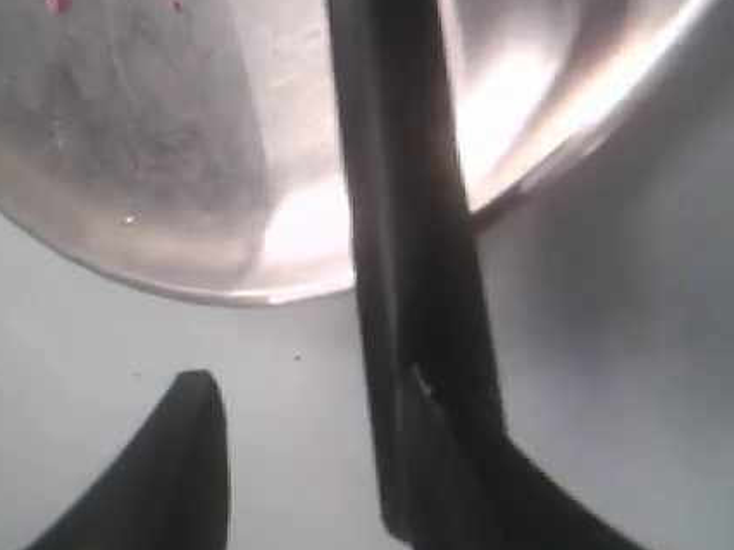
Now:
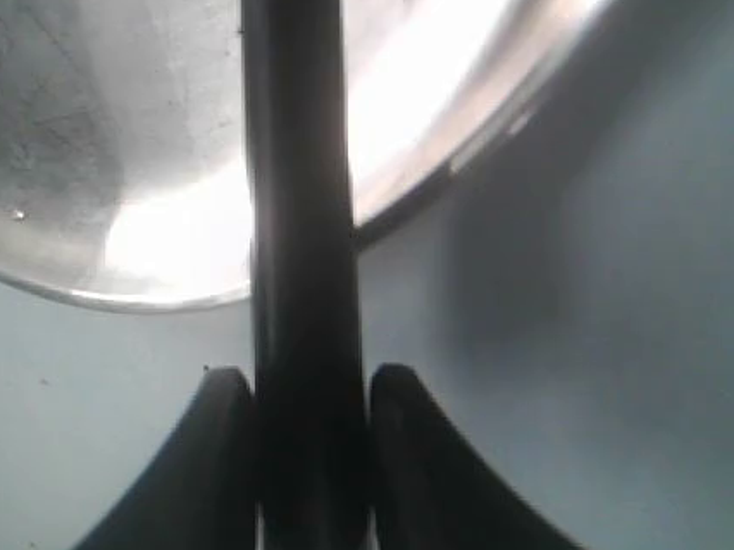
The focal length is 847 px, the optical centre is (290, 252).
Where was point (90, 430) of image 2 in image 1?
hidden
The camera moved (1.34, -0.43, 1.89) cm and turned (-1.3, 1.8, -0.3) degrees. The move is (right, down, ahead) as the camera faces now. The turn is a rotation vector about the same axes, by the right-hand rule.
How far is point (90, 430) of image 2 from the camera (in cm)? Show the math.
Same point in image 1: hidden, so can't triangulate
Depth ≈ 22.0 cm
